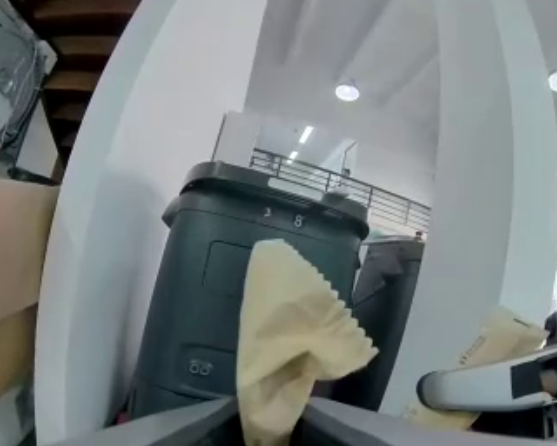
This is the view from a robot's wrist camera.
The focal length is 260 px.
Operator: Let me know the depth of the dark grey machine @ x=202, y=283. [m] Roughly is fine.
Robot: 0.6 metres
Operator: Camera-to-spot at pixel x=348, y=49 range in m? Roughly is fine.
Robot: 4.8 metres
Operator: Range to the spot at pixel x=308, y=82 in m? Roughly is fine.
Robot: 5.4 metres
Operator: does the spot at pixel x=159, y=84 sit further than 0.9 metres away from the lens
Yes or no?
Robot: No
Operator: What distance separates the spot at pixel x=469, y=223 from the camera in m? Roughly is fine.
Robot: 0.5 metres
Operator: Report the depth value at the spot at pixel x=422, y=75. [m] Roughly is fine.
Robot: 4.8 metres
